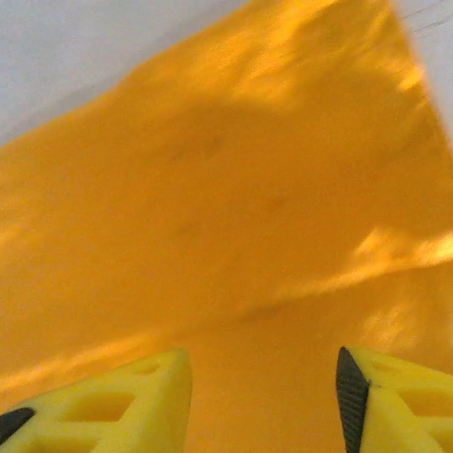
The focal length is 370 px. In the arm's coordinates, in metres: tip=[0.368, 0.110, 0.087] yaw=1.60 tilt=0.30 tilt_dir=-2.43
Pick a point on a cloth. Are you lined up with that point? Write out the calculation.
Cloth: pixel (243, 188)
Where the gripper would land: (295, 269)
Gap right in the picture ~ -0.022 m
Gap up in the picture ~ 0.036 m
Picture right, in the arm's axes = (cos(yaw), sin(yaw)) = (cos(1.60), sin(1.60)) = (-0.029, 1.000)
Picture up, in the arm's axes = (-sin(yaw), cos(yaw)) = (-1.000, -0.029)
Move = gap right * picture right + gap up * picture up = -0.022 * (-0.029, 1.000) + 0.036 * (-1.000, -0.029) = (-0.035, -0.023) m
Goal = tip + move = (0.368, 0.110) + (-0.035, -0.023) = (0.333, 0.087) m
Distance to move = sqrt((-0.035)**2 + (-0.023)**2) = 0.042 m
Lined up (within 0.02 m)? 0.042 >= 0.02, so no
